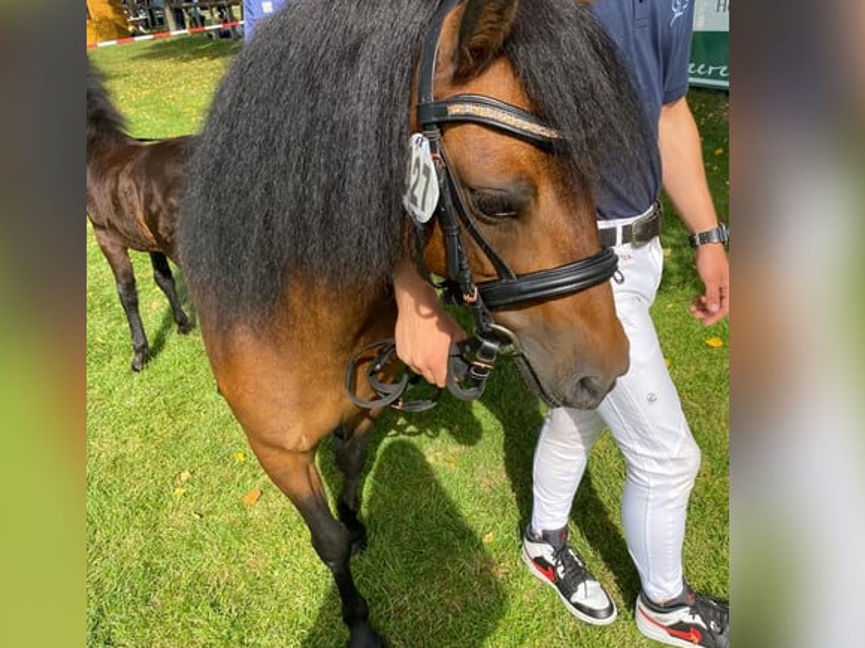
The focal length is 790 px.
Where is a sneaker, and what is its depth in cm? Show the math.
Position in the image: (566, 575)
Edge pixels: (526, 530), (608, 621)
Span in the image = √((608 − 526)² + (621 − 530)²) = 122 px
Real span ≈ 22.0 cm
Depth = focal length × real span ÷ span in the image = 790 × 22.0 ÷ 122 = 142.5 cm
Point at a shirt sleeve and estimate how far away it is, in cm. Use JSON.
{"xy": [683, 29], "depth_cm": 99.9}
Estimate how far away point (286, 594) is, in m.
1.495
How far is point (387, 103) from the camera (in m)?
0.807
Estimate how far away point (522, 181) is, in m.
0.771
